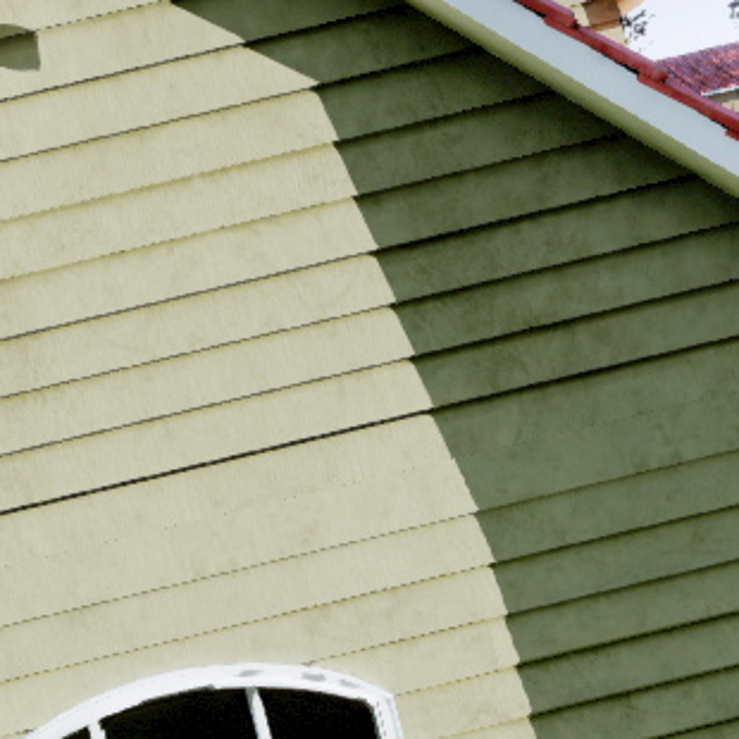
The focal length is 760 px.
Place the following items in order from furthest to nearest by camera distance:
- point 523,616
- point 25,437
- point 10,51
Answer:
1. point 523,616
2. point 25,437
3. point 10,51

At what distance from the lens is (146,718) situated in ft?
12.5

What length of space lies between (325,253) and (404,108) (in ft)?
2.37

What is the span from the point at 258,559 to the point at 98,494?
0.77 m

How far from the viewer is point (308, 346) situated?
3.41 metres

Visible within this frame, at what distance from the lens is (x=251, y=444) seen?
349 centimetres

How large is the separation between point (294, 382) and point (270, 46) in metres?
1.47

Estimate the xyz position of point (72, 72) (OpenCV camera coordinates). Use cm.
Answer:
(-128, -129, 312)

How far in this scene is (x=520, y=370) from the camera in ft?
11.3

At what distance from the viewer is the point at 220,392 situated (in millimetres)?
3440

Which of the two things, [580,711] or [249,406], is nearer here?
[249,406]

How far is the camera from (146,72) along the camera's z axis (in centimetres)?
314

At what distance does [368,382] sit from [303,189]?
0.90m

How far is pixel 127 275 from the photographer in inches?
131

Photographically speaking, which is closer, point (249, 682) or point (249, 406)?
point (249, 406)

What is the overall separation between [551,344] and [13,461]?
2461 millimetres

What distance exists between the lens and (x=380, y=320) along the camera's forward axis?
3.39 meters

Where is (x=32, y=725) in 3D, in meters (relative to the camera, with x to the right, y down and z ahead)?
(-1.53, 1.57, 3.74)

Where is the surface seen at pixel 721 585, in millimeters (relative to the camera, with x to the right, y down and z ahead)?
(1609, 949, 3674)

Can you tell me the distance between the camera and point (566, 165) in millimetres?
3259

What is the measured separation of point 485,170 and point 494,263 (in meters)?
0.41

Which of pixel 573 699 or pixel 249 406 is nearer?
pixel 249 406

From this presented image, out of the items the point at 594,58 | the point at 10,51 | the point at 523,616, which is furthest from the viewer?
the point at 523,616
